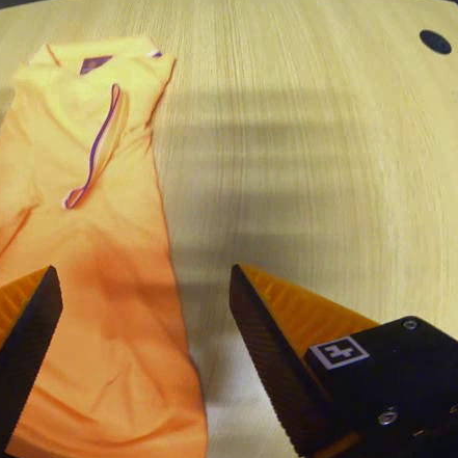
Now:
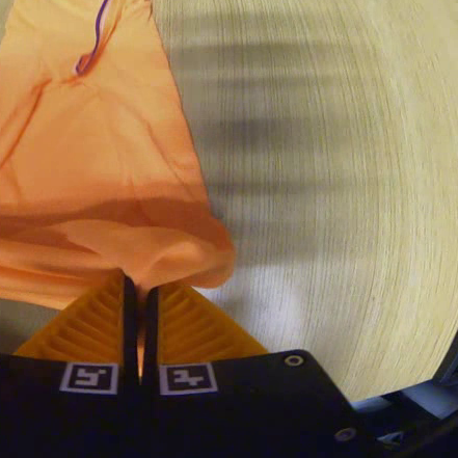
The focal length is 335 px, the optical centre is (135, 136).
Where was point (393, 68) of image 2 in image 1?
[395, 209]
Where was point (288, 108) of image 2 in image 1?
[278, 259]
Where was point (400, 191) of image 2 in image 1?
hidden
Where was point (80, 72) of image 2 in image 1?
[69, 206]
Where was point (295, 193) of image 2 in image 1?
hidden
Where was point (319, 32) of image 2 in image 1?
[324, 172]
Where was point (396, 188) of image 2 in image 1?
hidden
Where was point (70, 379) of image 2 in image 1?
on the gripper
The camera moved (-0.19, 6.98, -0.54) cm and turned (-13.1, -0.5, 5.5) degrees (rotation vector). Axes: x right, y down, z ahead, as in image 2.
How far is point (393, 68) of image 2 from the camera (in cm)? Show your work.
Same point in image 1: (395, 209)
Lens distortion: too large to triangulate
Depth by eye ≈ 23.3 cm
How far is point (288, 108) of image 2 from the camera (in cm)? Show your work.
Same point in image 1: (278, 259)
Lens distortion: too large to triangulate
Depth by eye ≈ 25.3 cm
